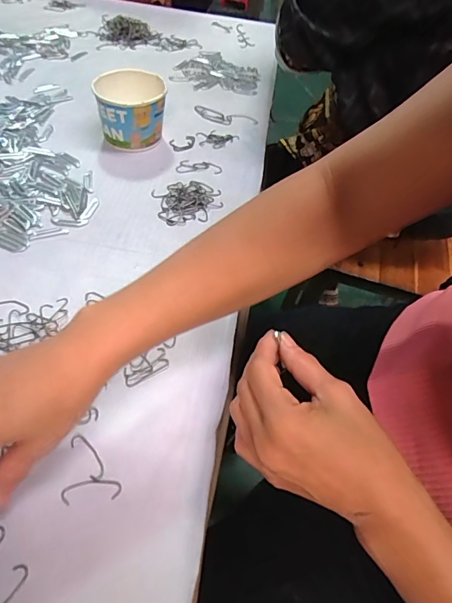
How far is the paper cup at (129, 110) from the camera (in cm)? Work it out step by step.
Edge pixels: (129, 69), (129, 150)
True size ≈ 10.9 cm
Size in the image = 150 − 69 = 81 px
Focal length ≈ 420 px
Depth = focal length × true size ÷ size in the image = 420 × 10.9 ÷ 81 = 56.5 cm
